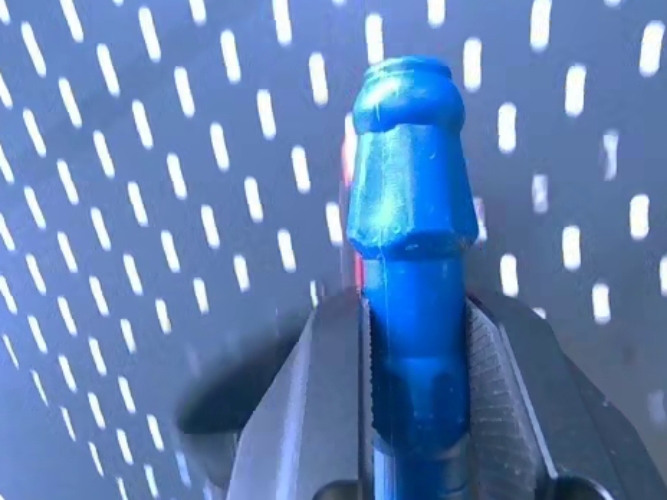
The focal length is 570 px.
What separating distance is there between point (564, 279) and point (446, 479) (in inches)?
3.16

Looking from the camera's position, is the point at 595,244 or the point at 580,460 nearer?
the point at 580,460

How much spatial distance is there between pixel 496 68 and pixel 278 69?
58 mm

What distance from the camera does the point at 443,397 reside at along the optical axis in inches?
3.42

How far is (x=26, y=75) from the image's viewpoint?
17.7 centimetres

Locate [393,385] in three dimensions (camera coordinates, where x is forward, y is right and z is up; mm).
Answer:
(89, 9, -21)

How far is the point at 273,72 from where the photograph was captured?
6.10 inches

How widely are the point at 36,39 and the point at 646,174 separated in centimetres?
17.6

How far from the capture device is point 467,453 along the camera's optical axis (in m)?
0.09

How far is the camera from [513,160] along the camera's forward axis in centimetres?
14.6

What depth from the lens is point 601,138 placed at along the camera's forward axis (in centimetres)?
13.8

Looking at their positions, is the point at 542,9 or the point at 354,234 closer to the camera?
the point at 354,234

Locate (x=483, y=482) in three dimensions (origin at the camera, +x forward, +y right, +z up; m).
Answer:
(0.077, 0.021, -0.032)

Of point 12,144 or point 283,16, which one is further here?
point 12,144

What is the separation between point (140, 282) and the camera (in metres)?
0.18

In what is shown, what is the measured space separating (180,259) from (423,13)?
100 millimetres

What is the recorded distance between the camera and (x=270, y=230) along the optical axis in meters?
0.17

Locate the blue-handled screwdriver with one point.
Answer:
(411, 279)
